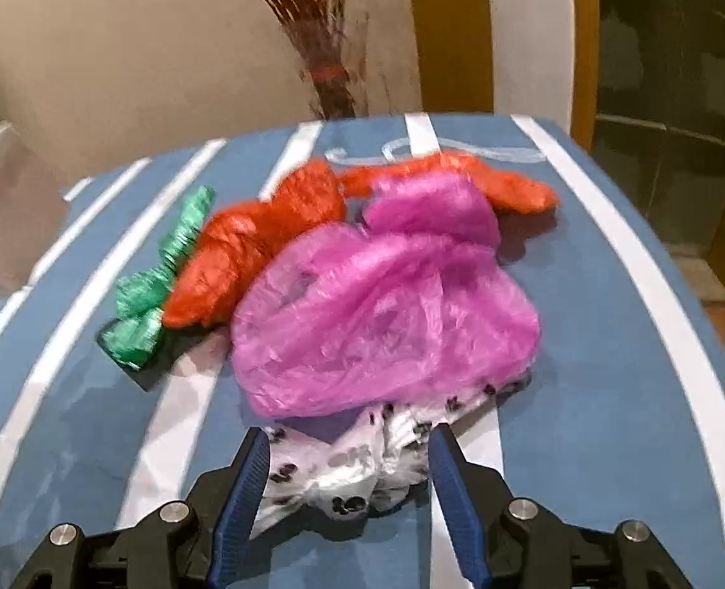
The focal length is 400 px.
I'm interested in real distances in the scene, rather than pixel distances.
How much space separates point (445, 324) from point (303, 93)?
0.838 metres

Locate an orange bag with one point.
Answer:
(275, 240)

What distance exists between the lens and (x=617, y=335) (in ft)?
0.577

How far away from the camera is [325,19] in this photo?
1.490 feet

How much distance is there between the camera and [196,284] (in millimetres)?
185

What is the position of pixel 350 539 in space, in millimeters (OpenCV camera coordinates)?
(-4, 87, 122)

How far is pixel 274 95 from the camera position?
0.824 metres

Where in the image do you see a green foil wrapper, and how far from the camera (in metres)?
(160, 285), 0.211 metres

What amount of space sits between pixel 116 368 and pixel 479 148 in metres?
0.361

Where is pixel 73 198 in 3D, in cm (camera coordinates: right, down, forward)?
(-43.7, -16.1, 47.5)

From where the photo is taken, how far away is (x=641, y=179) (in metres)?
1.145

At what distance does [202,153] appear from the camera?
1.517 ft

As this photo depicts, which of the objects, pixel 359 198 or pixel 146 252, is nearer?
pixel 359 198

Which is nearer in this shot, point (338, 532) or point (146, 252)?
point (338, 532)

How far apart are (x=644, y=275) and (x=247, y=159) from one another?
1.284 ft

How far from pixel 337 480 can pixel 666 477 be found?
0.455 ft

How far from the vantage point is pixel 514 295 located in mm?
159

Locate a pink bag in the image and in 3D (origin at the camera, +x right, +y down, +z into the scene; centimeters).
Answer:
(384,317), at (0.9, 0.9, 15.4)

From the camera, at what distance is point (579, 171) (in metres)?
0.317

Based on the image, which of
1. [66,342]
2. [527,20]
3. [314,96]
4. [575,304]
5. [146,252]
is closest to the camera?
[575,304]
